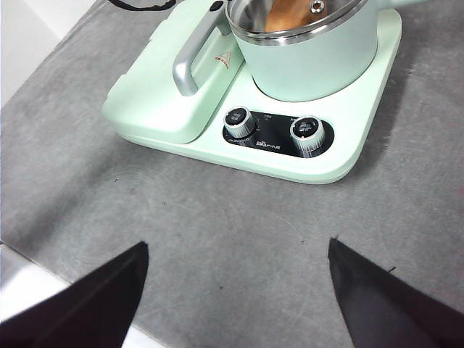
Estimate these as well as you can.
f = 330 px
If the gripper were moved 50 cm forward, would its fingertips stop short of the lid seen at (146, 106)? (Y/N)
N
Image question: is the tan potato seen at (287, 14) up or down from the lid seen at (146, 106)?
up
From the camera's view, to reach the tan potato seen at (287, 14), which way must the lid seen at (146, 106) travel horizontally?
right
Moving forward 60 cm, would the gripper's fingertips stop short of the tan potato seen at (287, 14)? (Y/N)
N
